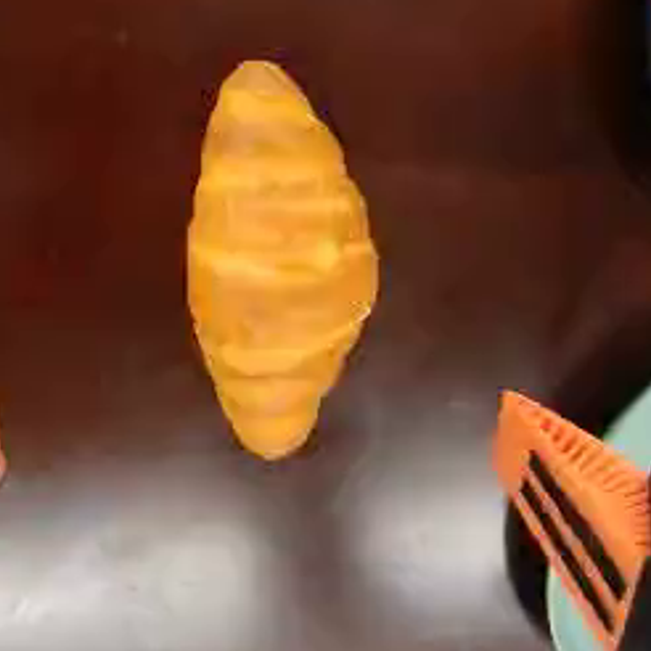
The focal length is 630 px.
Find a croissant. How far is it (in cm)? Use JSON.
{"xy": [279, 234], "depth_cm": 20.4}
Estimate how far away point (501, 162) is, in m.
0.26
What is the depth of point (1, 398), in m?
0.24
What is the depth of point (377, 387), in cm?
28.0
